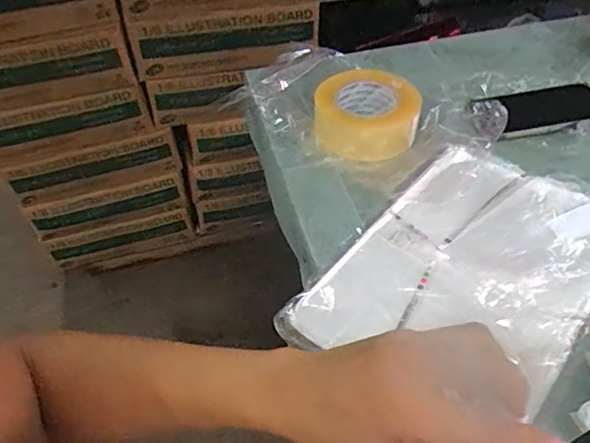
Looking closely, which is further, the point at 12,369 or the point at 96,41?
the point at 96,41

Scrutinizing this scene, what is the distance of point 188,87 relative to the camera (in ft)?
4.201

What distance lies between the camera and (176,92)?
1.279 m

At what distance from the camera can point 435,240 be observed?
0.561m

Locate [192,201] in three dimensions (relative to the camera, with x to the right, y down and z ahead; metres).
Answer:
(-0.301, -0.060, 1.543)

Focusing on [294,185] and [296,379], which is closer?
[296,379]

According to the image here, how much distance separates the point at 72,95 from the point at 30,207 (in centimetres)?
39.6

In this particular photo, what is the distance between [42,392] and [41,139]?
112.9 centimetres

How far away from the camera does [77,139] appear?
52.17 inches

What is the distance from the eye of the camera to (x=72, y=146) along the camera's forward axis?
133.5 centimetres

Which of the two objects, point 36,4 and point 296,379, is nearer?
point 296,379

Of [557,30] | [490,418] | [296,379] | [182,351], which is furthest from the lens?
[557,30]

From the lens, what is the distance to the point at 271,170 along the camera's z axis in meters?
0.663

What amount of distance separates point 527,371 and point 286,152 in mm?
383

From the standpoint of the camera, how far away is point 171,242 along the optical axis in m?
1.659

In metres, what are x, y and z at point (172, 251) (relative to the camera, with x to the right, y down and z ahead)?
(-0.396, 0.095, 1.695)

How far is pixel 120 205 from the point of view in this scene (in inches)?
59.06

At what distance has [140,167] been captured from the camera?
1413 mm

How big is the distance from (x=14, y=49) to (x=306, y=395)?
4.001ft

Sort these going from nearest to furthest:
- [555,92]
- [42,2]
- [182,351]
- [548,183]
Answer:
1. [182,351]
2. [548,183]
3. [555,92]
4. [42,2]

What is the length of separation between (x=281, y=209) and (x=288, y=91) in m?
0.225

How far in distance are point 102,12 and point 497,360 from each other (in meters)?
1.231

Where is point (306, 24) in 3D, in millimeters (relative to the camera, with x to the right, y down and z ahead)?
(25, -448, 1195)
